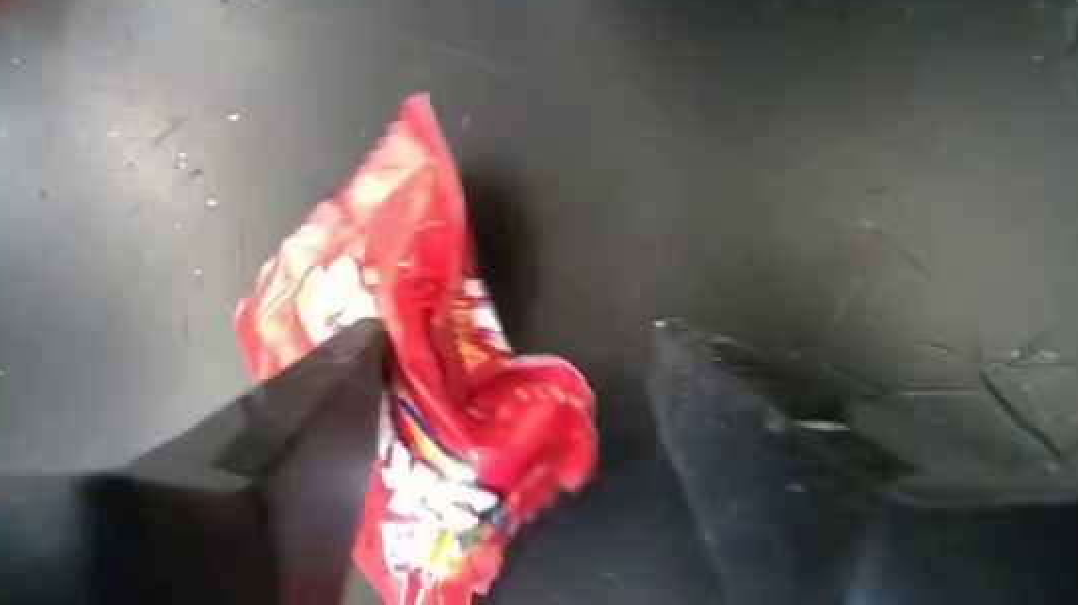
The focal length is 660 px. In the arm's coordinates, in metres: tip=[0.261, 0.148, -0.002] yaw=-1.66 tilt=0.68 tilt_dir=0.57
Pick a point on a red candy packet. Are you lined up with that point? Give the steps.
Red candy packet: at (420, 364)
Where the gripper would land if lowered vertically: (522, 349)
Gap right in the image: about -0.010 m
Gap up in the image: about -0.002 m
Image right, in the arm's axes = (cos(yaw), sin(yaw)) = (cos(-1.66), sin(-1.66)) = (-0.089, -0.996)
Image up, in the arm's axes = (-sin(yaw), cos(yaw)) = (0.996, -0.089)
Move = gap right * image right + gap up * image up = -0.010 * (-0.089, -0.996) + (-0.002) * (0.996, -0.089) = (-0.001, 0.010) m
New position = tip + move = (0.261, 0.148) + (-0.001, 0.010) = (0.260, 0.158) m
Distance to move = sqrt((-0.001)^2 + 0.010^2) = 0.010 m
Lined up (within 0.02 m)? 0.010 < 0.02, so yes
